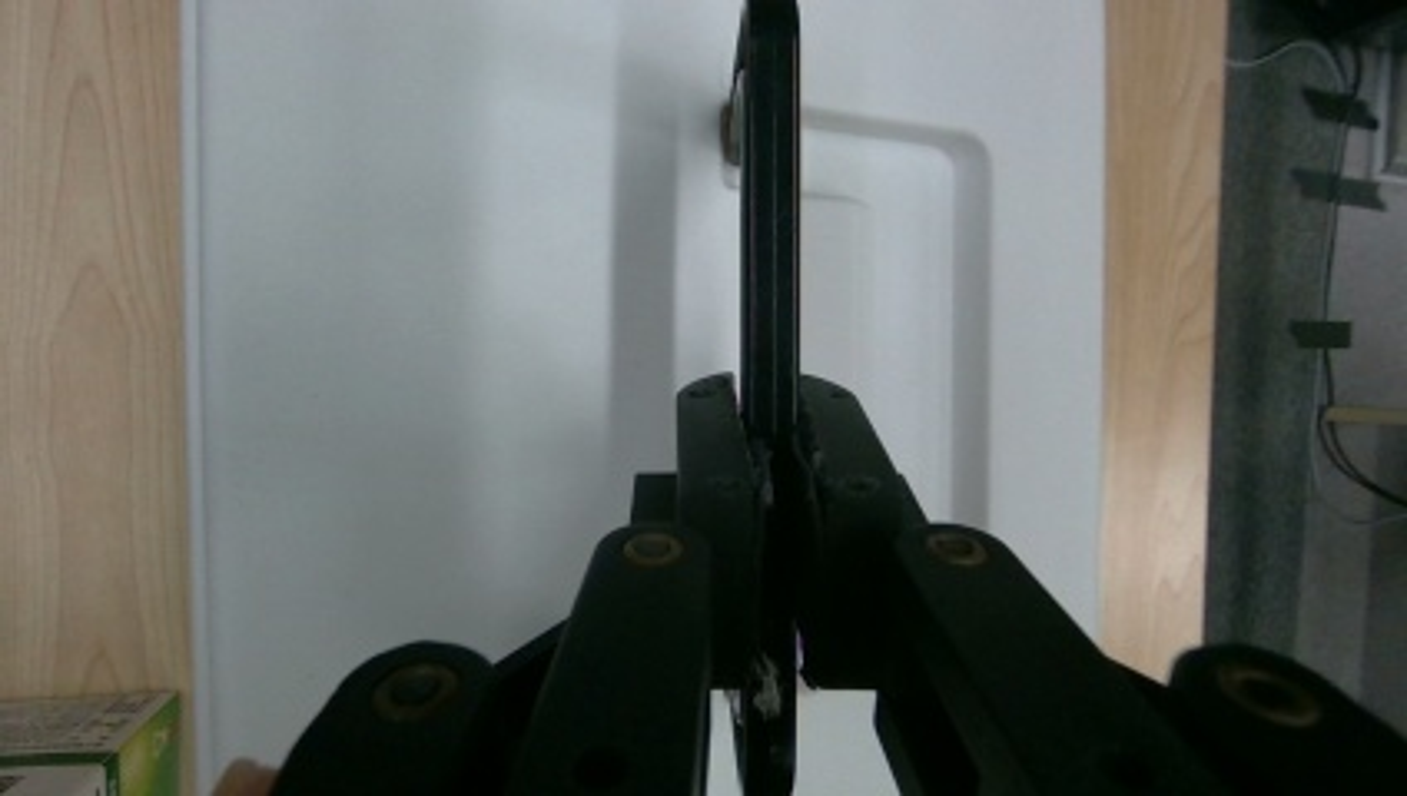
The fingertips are 17 centimeters off the table.
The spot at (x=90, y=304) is 0 centimeters above the table.
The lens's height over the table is 28 centimeters.
